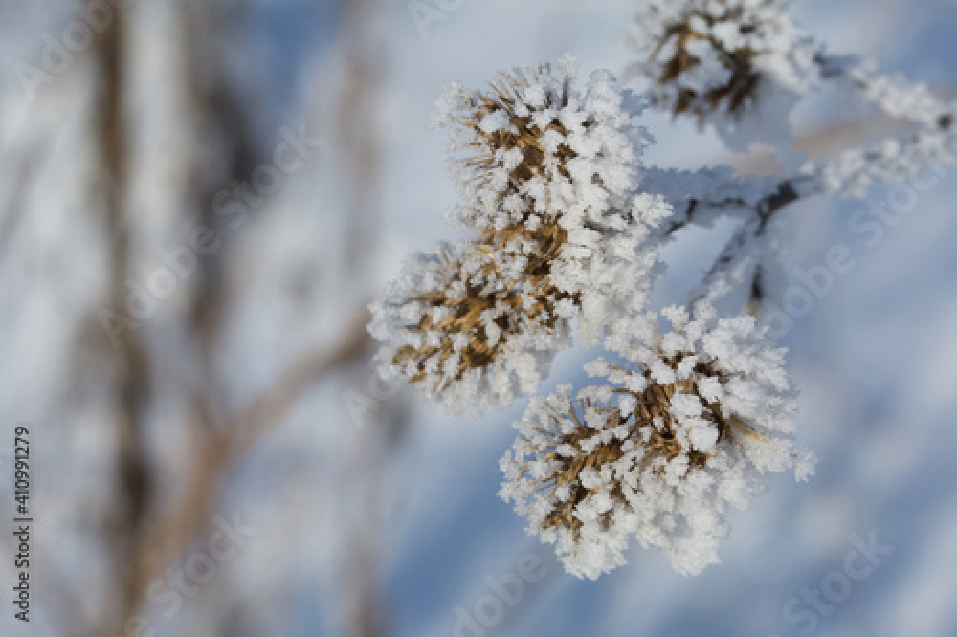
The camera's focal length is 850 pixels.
Question: What distance is the point at (609, 220) from the camera at, in cm?
Answer: about 11.3 cm

Question: For the log: distance between the point at (609, 220) and the point at (521, 245), in cm?
Answer: about 1.2 cm

Question: what is distance of the frozen plant cluster at (525, 238) to the camera
Measure in cm.
Answer: about 11.6 cm

Question: Estimate the true distance between the frozen plant cluster at (525, 238) and the point at (577, 169). Measure in cm.
Answer: about 1.2 cm

